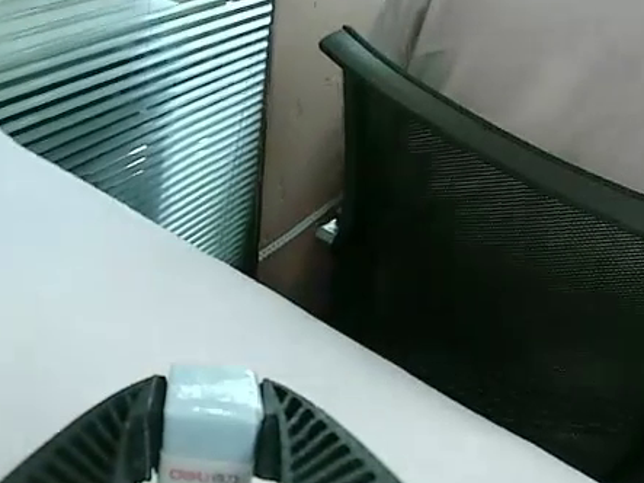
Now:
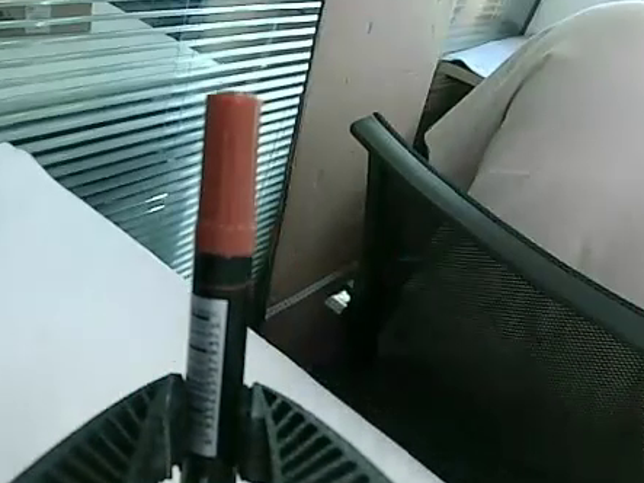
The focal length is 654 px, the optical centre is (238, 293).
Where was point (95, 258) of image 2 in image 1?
[71, 223]
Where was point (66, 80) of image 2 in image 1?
[21, 40]
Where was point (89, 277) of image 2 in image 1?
[67, 243]
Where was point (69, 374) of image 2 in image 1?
[56, 346]
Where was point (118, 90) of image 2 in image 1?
[78, 45]
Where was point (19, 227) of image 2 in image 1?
out of view
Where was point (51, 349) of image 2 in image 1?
[35, 323]
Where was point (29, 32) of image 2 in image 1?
out of view
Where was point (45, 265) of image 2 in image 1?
[20, 236]
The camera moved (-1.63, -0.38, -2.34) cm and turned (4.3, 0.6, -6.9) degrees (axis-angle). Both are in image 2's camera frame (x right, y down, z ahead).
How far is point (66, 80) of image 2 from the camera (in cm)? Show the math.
Match in image 1: (21, 40)
Lens distortion: small
With the camera's turn undone = (21, 40) rotated by (-4.3, -0.6, 6.9) degrees = (48, 70)
Parallax in x = 48 − 66 = -18 px
Pixels from centre = 48 − 238 = -190 px
Depth = (focal length × move right − pixels from centre × move ahead) / parallax = (654 × (-1.63) − (-190) × (-2.34)) / (-18) = (-1066.02 − 444.6) / (-18) = -1510.62 / (-18) = 83.9 cm
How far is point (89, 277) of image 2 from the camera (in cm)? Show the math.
Match in image 1: (67, 243)
Lens distortion: small
With the camera's turn undone = (67, 243) rotated by (-4.3, -0.6, 6.9) degrees = (65, 271)
Parallax in x = 65 − 89 = -24 px
Pixels from centre = 65 − 238 = -173 px
Depth = (focal length × move right − pixels from centre × move ahead) / parallax = (654 × (-1.63) − (-173) × (-2.34)) / (-24) = (-1066.02 − 404.82) / (-24) = -1470.84 / (-24) = 61.3 cm
